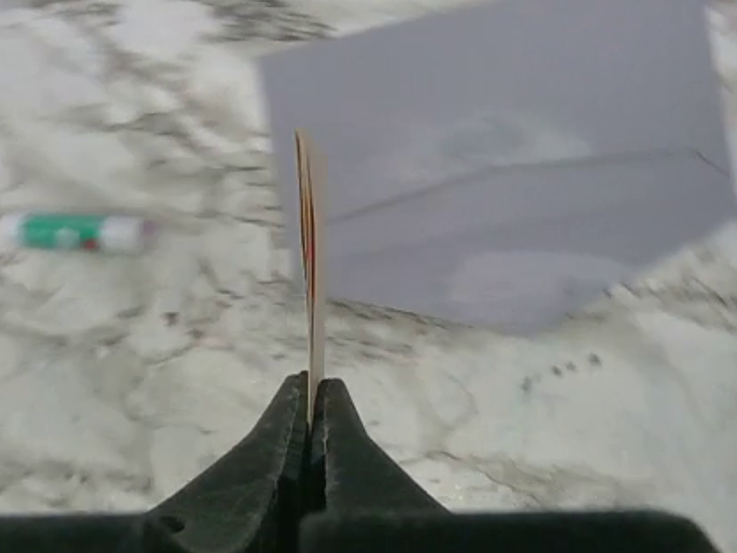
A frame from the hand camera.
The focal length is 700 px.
Camera-to-spot at pixel column 13, row 300 range, in cm? Number only.
39.6
Camera-to-spot at pixel column 225, row 172 range, in cm? Number only.
37.5
Camera-to-spot at pixel column 133, row 0 range, in cm? Number only.
37.9
